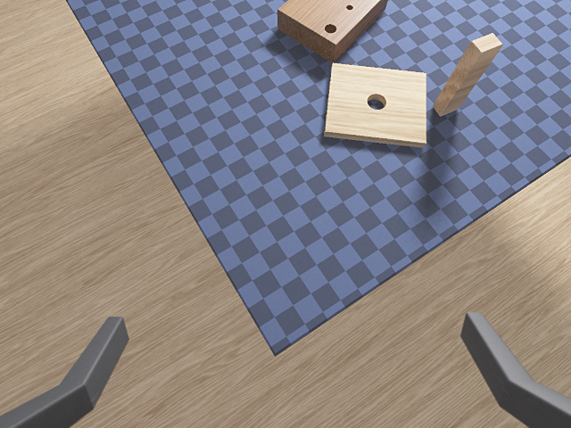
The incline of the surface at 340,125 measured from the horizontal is 0°.
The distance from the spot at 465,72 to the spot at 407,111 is 3in.
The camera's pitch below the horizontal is 69°.
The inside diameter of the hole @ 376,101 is 1in.
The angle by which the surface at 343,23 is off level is 0°.
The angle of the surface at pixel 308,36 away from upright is 0°.
